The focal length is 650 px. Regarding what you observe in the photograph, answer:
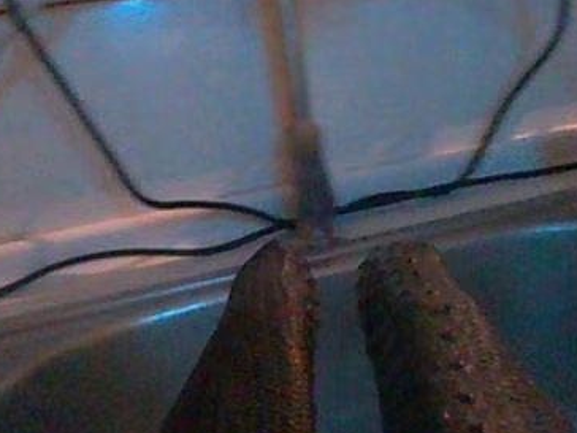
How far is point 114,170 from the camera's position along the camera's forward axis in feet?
1.53

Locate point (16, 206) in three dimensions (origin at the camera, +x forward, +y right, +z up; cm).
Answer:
(46.2, -19.7, 0.6)

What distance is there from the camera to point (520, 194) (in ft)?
1.70

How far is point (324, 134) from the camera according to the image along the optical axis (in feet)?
1.70

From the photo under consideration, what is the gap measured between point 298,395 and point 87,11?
0.41 metres

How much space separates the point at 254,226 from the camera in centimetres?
49.3

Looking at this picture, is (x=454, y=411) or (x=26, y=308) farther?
(x=26, y=308)

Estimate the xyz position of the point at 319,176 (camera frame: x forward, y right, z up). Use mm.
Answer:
(444, 21, 26)

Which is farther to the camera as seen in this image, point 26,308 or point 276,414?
point 26,308

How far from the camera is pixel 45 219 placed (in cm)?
47.1

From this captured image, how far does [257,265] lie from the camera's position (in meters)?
0.09

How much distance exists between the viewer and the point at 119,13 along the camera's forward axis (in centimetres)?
43.6

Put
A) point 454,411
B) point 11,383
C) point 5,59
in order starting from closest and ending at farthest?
point 454,411, point 11,383, point 5,59

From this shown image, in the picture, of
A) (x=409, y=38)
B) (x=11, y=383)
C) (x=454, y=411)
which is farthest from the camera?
(x=409, y=38)

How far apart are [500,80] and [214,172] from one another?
25.4 cm

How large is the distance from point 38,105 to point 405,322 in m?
0.42

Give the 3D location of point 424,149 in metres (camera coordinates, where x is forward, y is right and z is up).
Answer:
(0.544, 0.113, 0.054)

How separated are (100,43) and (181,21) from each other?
0.188 feet

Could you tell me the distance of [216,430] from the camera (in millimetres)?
64

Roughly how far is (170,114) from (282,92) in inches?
3.31

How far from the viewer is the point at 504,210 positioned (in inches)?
19.42

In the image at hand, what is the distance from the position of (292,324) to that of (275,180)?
0.42 meters

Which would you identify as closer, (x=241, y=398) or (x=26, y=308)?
(x=241, y=398)
